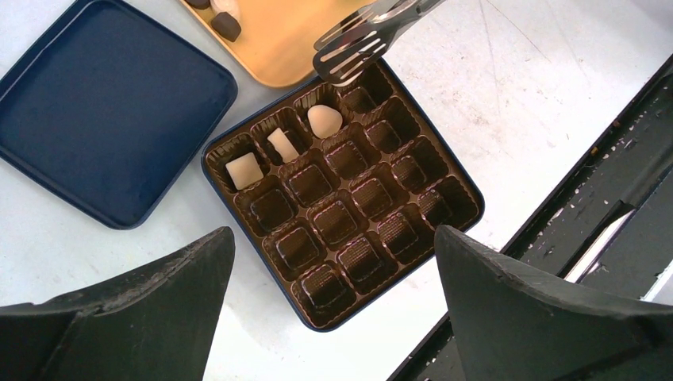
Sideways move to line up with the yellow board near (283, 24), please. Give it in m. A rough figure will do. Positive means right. -0.05
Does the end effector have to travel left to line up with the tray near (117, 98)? yes
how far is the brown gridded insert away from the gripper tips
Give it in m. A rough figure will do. 0.18
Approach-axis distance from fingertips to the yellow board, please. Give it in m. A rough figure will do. 0.28
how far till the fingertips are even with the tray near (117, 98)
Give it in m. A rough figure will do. 0.20
